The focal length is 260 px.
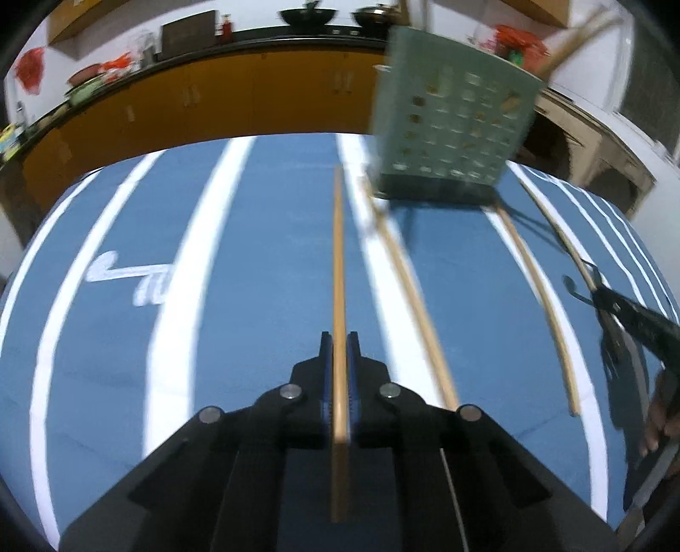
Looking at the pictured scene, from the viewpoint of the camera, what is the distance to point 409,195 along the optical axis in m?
0.216

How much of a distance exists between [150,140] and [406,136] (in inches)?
61.94

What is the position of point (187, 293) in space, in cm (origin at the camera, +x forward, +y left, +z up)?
(14.3, 9.5, -1.0)

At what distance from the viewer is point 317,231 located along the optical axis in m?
0.183

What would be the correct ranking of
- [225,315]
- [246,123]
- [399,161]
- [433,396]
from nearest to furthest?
[433,396], [225,315], [399,161], [246,123]

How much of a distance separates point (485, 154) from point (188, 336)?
260mm

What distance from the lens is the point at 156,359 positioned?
114mm

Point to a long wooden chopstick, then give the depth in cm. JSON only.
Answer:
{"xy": [338, 254], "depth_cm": 16.9}

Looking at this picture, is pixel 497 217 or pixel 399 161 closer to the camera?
pixel 399 161

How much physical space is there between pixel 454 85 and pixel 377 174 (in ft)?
0.325

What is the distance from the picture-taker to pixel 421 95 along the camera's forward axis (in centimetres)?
14.1

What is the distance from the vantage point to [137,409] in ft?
0.309

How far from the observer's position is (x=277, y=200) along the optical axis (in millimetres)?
203

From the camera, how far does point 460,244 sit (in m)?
0.189

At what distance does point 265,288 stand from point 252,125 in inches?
52.37

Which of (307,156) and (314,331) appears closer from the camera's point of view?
(314,331)

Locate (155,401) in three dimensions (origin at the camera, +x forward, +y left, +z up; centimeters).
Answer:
(9.9, 9.6, -6.5)

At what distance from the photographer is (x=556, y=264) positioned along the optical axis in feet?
0.616
